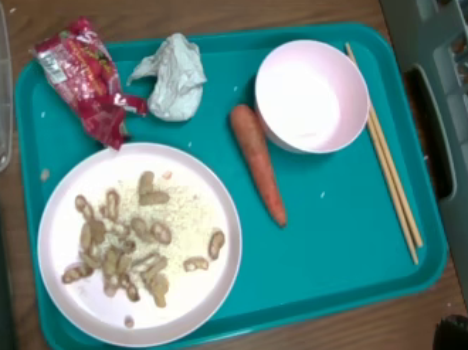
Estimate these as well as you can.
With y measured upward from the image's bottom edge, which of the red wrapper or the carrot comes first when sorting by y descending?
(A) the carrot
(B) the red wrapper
(B)
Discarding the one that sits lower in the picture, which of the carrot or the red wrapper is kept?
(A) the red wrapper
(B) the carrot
(A)
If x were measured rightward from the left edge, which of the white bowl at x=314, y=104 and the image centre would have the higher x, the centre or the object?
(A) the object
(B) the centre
(A)
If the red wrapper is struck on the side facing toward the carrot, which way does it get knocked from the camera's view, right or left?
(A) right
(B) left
(B)
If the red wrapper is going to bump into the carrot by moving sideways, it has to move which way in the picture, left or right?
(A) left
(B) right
(B)
